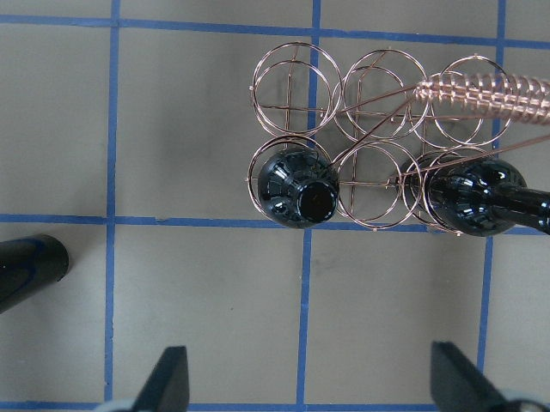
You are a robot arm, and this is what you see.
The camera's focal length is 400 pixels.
### How far is pixel (406, 396) away from pixel (40, 238), in centimeters?
49.8 cm.

### How far is pixel (52, 363) away from pixel (259, 121), in centimeters?
39.6 cm.

### How far is pixel (201, 285) away from pixel (481, 100), in centimeters?
39.8 cm.

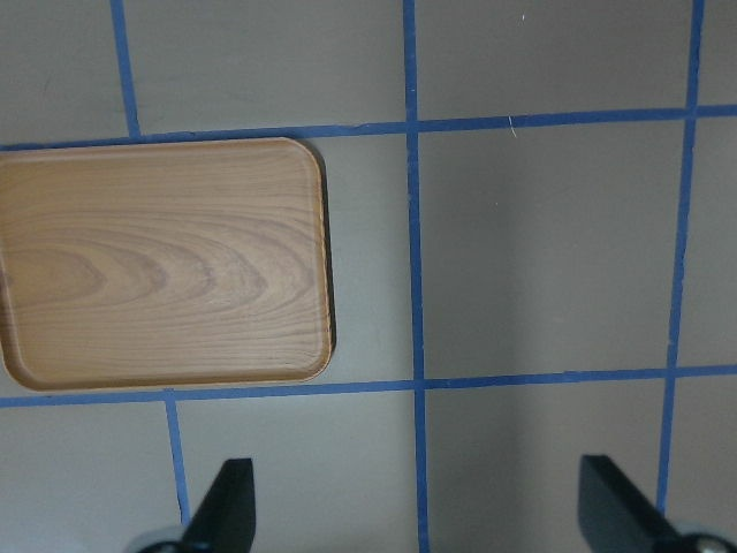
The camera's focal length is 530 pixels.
### How far is pixel (341, 388) away from pixel (465, 180), in centimeters?
22.7 cm.

### How far is pixel (713, 454) away from pixel (37, 37), in centimeters?
73.2 cm.

### How far is pixel (183, 343) away from pixel (144, 530), in centimeters?
21.0 cm.

